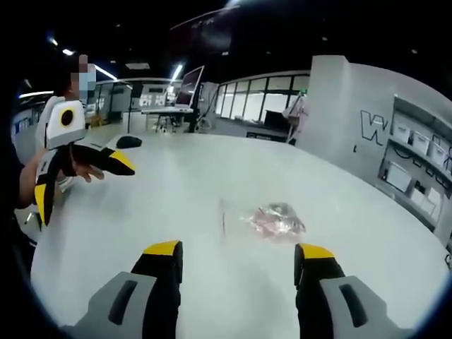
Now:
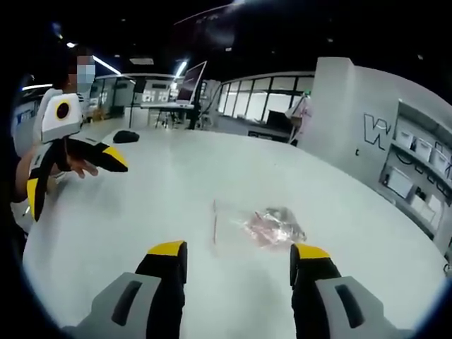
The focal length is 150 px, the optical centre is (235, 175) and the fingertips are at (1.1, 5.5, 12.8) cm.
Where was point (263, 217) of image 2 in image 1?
[266, 212]
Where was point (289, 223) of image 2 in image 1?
[289, 217]
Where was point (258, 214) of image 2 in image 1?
[262, 209]
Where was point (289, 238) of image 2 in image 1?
[291, 230]
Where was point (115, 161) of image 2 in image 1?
[122, 165]
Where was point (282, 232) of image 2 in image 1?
[283, 224]
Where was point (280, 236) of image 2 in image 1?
[282, 228]
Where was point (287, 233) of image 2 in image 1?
[288, 225]
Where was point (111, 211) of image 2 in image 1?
[118, 214]
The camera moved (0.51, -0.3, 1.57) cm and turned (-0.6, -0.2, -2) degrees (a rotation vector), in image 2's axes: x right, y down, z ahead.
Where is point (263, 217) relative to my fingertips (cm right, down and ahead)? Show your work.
In image 1: (266, 212)
Lens distortion: small
Without the rotation = (266, 212) rotated by (0.6, 0.2, 2) degrees = (265, 211)
Parallax in y = 211 − 217 = -6 px, too small to triangulate
Depth ≈ 20.6 cm
Right of the camera ≈ 4.0 cm
Down from the camera ≈ 5.9 cm
From the fingertips = (right, down, depth) − fingertips = (4.0, 5.9, 20.6) − (1.1, 5.5, 12.8) = (2.9, 0.4, 7.8) cm
If I closed now, would that point be between the fingertips? no
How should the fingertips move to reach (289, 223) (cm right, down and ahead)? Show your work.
In image 1: (289, 217)
Lens distortion: small
Without the rotation = (289, 217) rotated by (0.6, 0.2, 2) degrees = (288, 217)
Parallax in y = 217 − 223 = -6 px, too small to triangulate
Depth ≈ 19.0 cm
Right of the camera ≈ 7.5 cm
Down from the camera ≈ 6.6 cm
From the fingertips = (right, down, depth) − fingertips = (7.5, 6.6, 19.0) − (1.1, 5.5, 12.8) = (6.4, 1.1, 6.2) cm
If I closed now, would that point be between the fingertips? no
